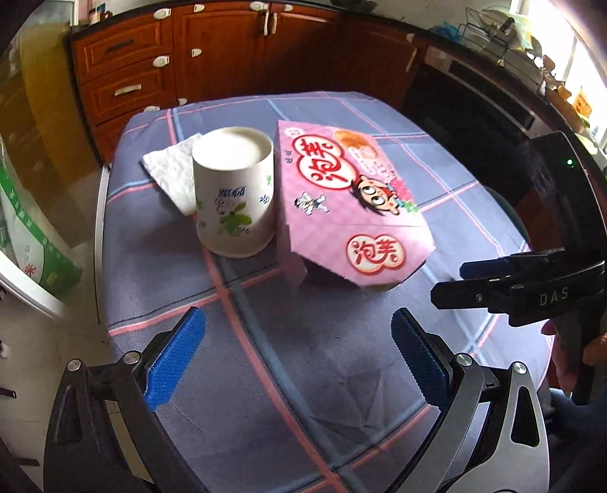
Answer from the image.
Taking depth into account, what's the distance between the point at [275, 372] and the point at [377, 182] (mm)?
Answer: 160 millimetres
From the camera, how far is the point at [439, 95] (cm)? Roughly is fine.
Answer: I'd estimate 60 centimetres.
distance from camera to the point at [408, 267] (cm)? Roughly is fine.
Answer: Depth: 13 centimetres.
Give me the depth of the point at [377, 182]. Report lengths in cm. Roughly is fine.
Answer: Somewhere near 18 centimetres.
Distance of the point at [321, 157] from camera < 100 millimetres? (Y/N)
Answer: N
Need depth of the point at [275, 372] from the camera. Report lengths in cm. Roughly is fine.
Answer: I'd estimate 14 centimetres.
